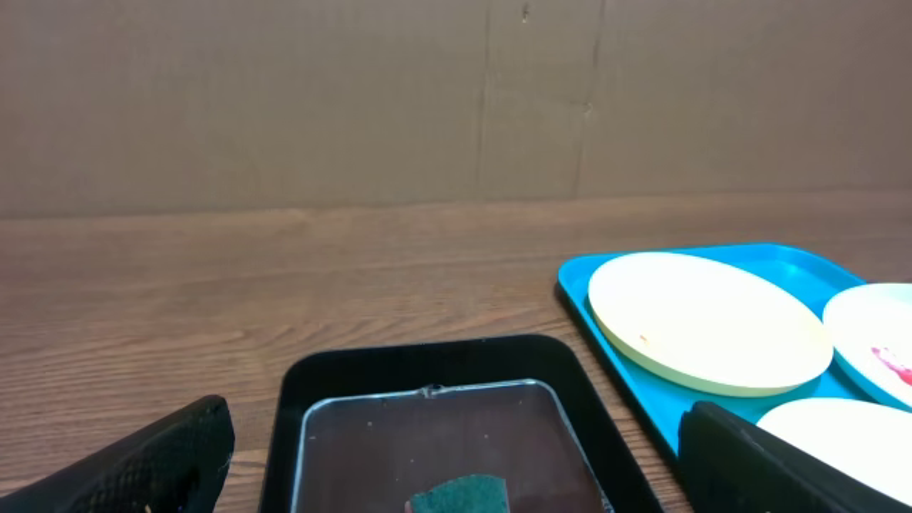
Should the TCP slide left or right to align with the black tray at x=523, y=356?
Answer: Right
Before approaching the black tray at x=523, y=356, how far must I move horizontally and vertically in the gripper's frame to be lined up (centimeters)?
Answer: 4.7 cm right, then 13.5 cm down
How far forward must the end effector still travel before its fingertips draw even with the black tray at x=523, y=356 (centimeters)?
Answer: Roughly 19.3 cm
